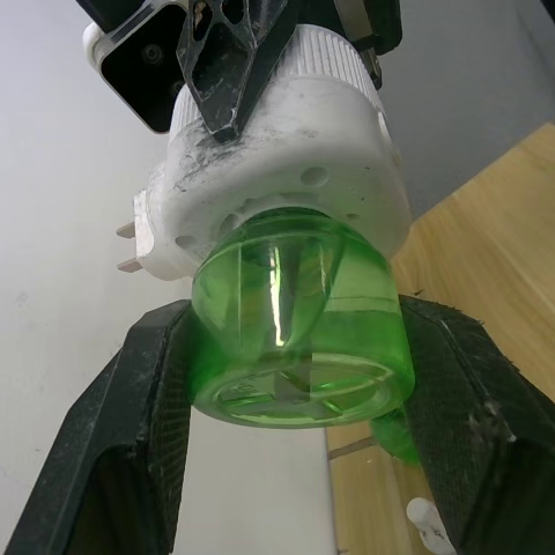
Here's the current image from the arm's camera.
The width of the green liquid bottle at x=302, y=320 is 3.7 cm.
